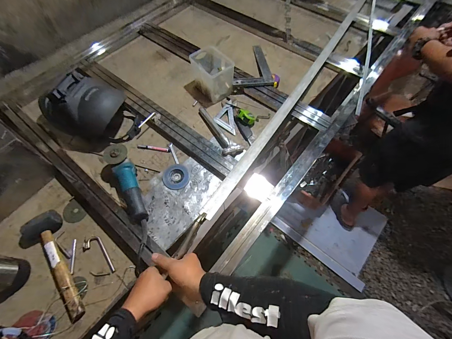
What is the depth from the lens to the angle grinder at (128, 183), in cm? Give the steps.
Edge pixels: (114, 144), (134, 222)
Actual span across the line of sight ≈ 28.0 cm
Apparent span = sqrt((134 - 114)^2 + (222 - 144)^2) = 81 px
Focal length ≈ 220 px
Depth = focal length * actual span / apparent span = 220 * 28.0 / 81 = 76.0 cm
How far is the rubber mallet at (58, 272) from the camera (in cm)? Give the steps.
Edge pixels: (45, 212), (73, 323)
Actual span across the line of sight ≈ 33.4 cm
Apparent span = sqrt((73 - 45)^2 + (323 - 212)^2) = 114 px
Depth = focal length * actual span / apparent span = 220 * 33.4 / 114 = 64.5 cm
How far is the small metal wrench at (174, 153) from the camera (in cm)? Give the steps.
Edge pixels: (169, 143), (177, 164)
Actual span across the line of sight ≈ 8.7 cm
Apparent span = sqrt((177 - 169)^2 + (164 - 143)^2) = 22 px
Depth = focal length * actual span / apparent span = 220 * 8.7 / 22 = 87.0 cm
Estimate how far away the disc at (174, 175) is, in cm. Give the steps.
Edge pixels: (161, 177), (189, 177)
Actual span across the line of sight ≈ 10.2 cm
Apparent span = 189 - 161 = 28 px
Depth = focal length * actual span / apparent span = 220 * 10.2 / 28 = 80.1 cm
